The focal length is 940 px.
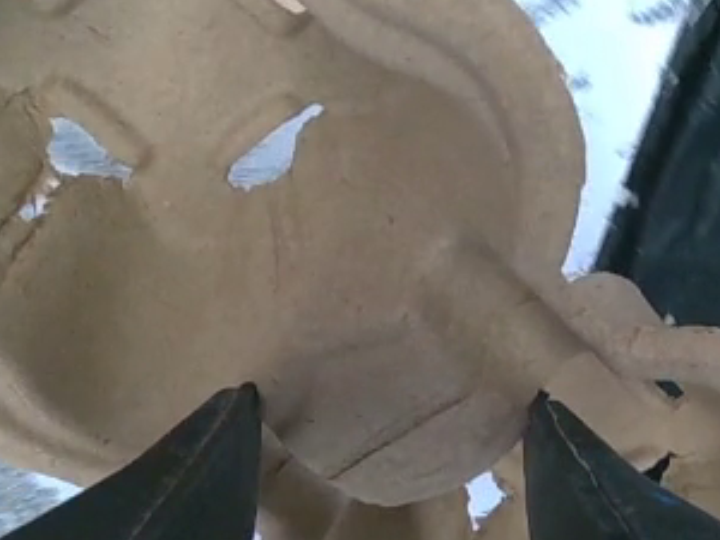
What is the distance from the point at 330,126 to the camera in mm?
155

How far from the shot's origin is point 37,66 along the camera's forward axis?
0.521ft

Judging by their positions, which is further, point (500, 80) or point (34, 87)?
point (34, 87)

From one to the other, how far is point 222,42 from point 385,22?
5.0 cm

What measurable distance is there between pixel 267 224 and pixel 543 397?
55 mm

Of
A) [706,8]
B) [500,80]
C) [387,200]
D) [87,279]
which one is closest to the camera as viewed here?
[500,80]

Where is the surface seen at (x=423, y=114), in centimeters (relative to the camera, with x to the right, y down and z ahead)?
(0.9, -2.2, 13.6)

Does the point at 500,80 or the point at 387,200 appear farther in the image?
the point at 387,200

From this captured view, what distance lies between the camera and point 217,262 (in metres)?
0.165

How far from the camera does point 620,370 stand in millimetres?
131

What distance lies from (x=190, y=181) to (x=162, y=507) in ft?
0.272

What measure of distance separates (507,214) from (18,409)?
0.257 feet

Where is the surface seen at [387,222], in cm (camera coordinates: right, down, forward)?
(0.4, -0.7, 13.8)

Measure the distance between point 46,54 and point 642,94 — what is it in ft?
0.554

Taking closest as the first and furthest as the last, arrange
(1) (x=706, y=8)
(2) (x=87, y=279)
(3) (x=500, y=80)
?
(3) (x=500, y=80) < (2) (x=87, y=279) < (1) (x=706, y=8)

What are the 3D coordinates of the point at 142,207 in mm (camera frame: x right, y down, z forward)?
(-39, -11, 171)

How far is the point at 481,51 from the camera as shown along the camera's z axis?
0.378 feet

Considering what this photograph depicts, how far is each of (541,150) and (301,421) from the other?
2.25 inches

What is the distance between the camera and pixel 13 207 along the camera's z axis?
15.4 centimetres

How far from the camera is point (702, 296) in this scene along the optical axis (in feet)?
0.969

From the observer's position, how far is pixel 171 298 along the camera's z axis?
16.5 centimetres

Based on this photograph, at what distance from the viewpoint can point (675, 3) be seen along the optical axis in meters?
0.254

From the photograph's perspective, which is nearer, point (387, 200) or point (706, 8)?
point (387, 200)
